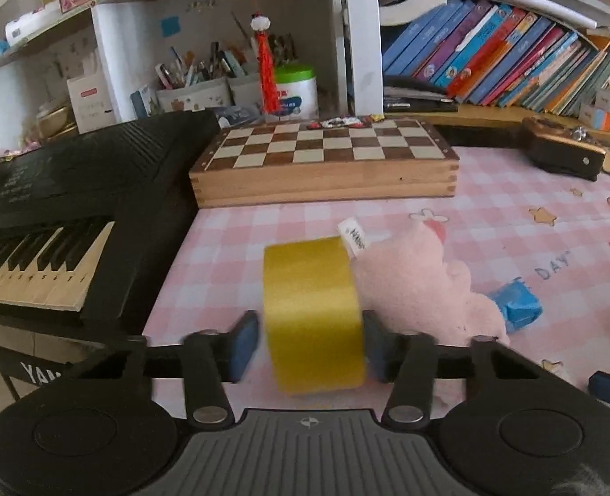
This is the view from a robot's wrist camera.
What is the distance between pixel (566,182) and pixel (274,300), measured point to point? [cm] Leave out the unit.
44.1
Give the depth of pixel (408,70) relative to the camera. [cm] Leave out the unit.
45.7
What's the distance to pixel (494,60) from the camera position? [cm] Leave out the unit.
42.5
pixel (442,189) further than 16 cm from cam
yes
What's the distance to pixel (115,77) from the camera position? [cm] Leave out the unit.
45.8
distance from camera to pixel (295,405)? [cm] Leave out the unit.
18.3
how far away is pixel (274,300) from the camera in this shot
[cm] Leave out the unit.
14.8
